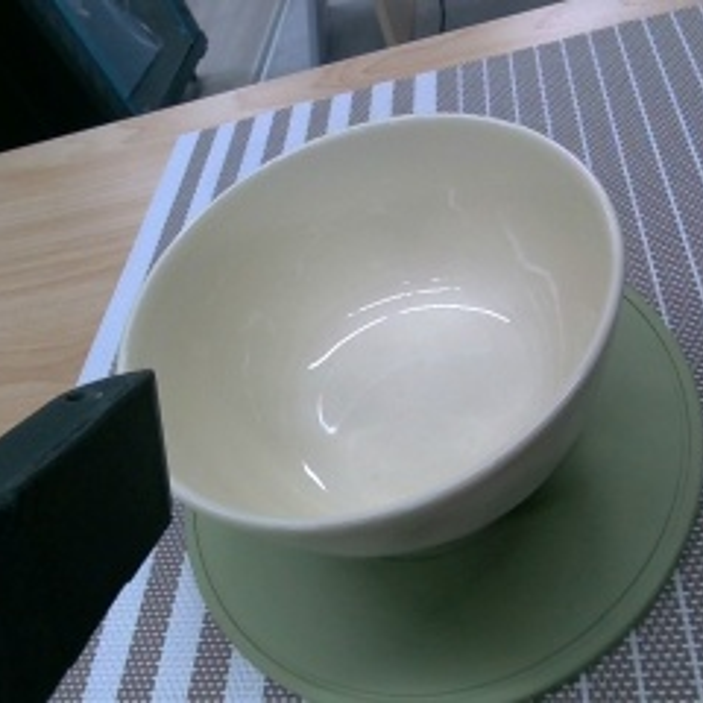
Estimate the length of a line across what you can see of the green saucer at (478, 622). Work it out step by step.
True size: about 13.4 cm
Edge pixels: (252, 661), (700, 437)
Size in the image = sqrt((700 - 252)^2 + (661 - 437)^2) = 501 px
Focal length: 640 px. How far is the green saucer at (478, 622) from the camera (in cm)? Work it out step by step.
Distance from the camera = focal length * true size / size in the image = 640 * 13.4 / 501 = 17.1 cm
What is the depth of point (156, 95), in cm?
159.7
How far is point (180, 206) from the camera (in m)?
0.32
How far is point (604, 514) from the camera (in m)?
0.17
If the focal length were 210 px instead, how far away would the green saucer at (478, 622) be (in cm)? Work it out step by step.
Distance from the camera = focal length * true size / size in the image = 210 * 13.4 / 501 = 5.6 cm
